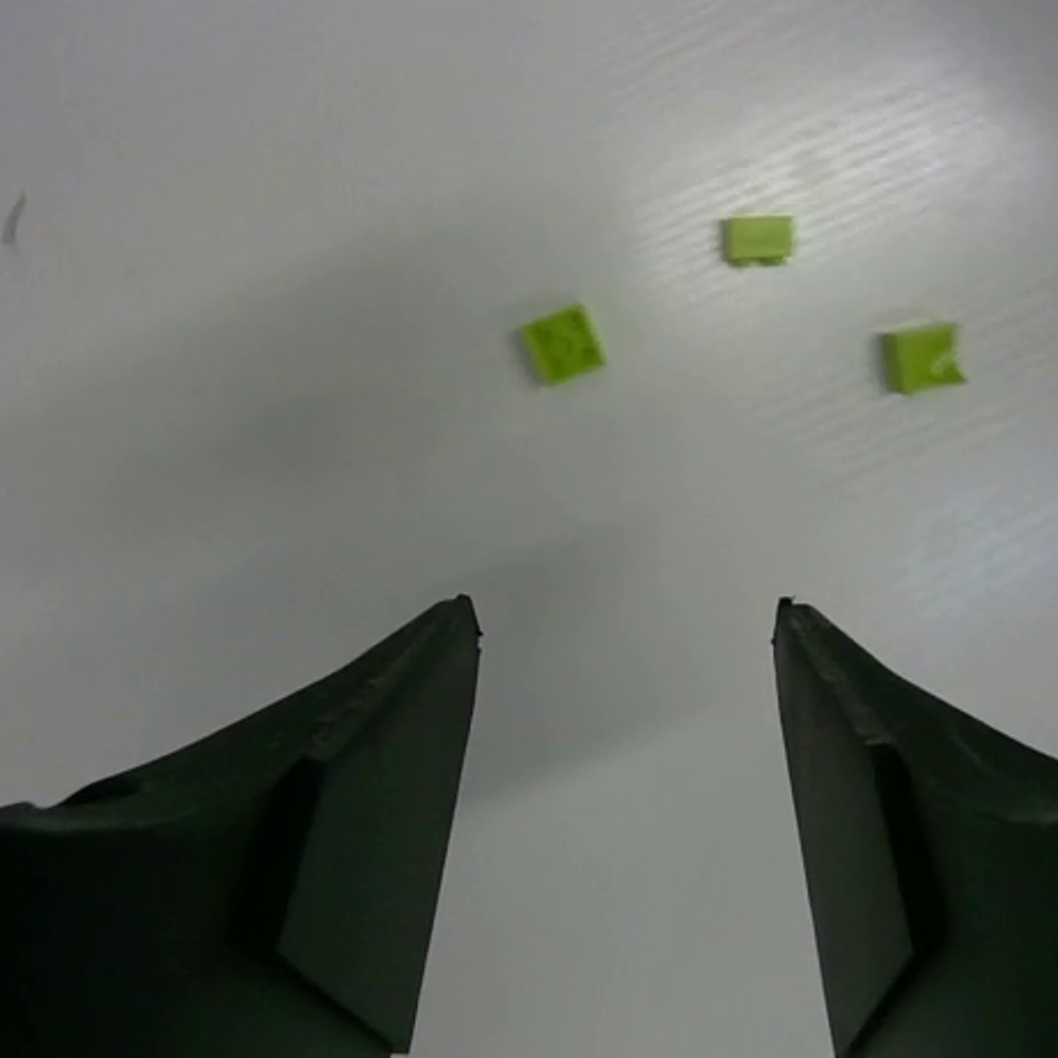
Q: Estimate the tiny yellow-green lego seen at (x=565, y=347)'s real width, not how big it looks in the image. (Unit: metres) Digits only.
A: 0.016
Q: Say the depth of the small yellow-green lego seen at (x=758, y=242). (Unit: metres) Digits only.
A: 0.218
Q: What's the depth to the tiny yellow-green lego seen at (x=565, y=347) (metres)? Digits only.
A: 0.219
